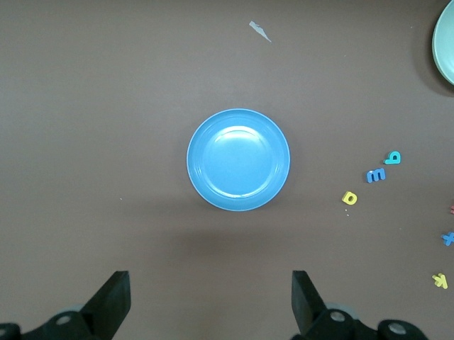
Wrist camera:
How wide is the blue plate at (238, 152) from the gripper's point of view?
Roughly 0.20 m.
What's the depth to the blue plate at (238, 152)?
Maybe 0.54 m.
